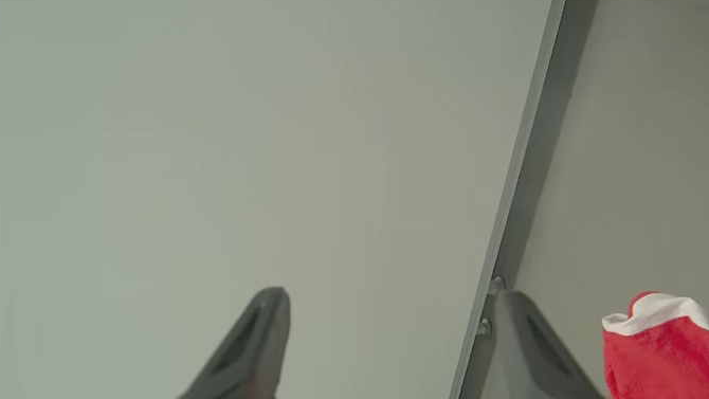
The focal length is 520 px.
What is the true 3D distance from the spot at [312, 106] to the spot at [214, 50]? I need it in metres. 0.143
Find the depth of the spot at [417, 274]. I need it in metres. 0.884
camera to the spot at [321, 178] distance pls
I need it in metres. 0.797
So is the spot at [389, 362] further from the camera than 2 metres, would you say? (Y/N) N
